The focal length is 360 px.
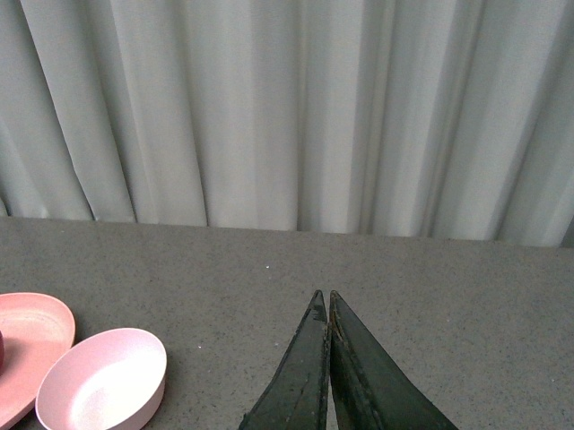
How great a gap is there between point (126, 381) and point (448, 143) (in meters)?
0.604

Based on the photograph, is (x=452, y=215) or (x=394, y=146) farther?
(x=452, y=215)

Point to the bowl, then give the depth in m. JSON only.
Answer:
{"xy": [103, 381], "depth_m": 0.397}

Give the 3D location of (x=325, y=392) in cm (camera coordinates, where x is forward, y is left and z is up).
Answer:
(6.6, -0.7, -3.2)

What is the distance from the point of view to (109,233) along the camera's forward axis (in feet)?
2.223

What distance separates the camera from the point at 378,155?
642 mm

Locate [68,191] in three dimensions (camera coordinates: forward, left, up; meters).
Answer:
(0.679, 0.419, 0.054)

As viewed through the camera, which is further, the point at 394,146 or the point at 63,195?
the point at 63,195

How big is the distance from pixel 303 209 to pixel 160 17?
15.34 inches

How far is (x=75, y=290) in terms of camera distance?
1.774 ft

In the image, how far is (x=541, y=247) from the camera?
2.077 ft

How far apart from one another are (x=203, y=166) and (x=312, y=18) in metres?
0.301

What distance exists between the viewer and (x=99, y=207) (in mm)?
689

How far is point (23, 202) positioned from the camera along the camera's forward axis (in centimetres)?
71.7

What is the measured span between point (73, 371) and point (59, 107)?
0.410 meters

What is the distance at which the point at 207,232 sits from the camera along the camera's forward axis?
2.227ft

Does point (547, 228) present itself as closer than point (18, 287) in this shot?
No

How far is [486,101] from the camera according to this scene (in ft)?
1.861
